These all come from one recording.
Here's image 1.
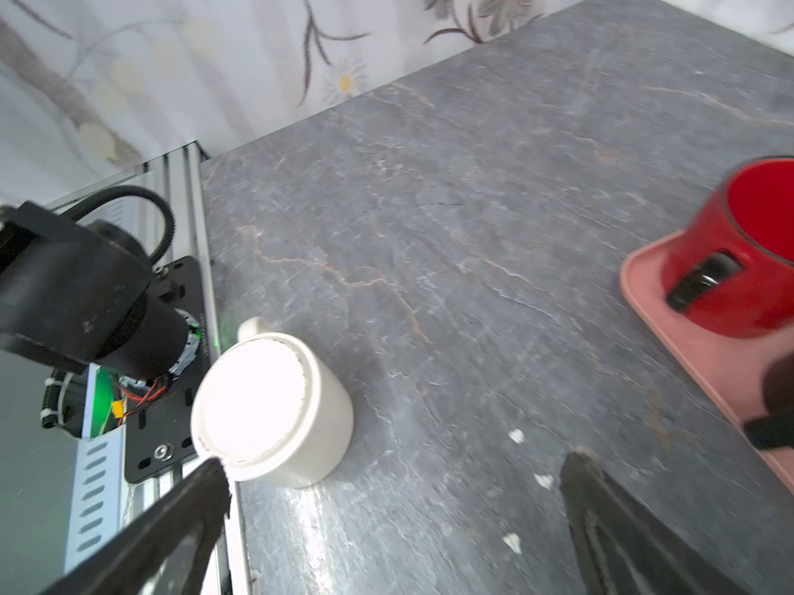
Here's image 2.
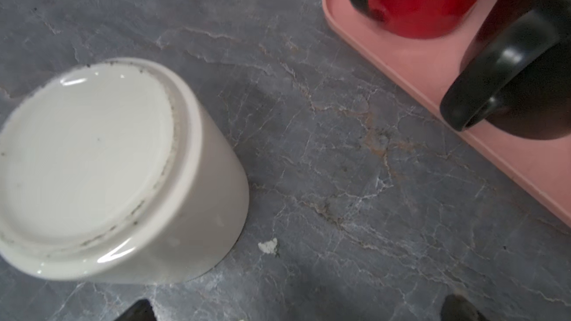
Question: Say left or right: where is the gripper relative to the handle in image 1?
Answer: Left.

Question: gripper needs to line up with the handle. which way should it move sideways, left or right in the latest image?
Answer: Right.

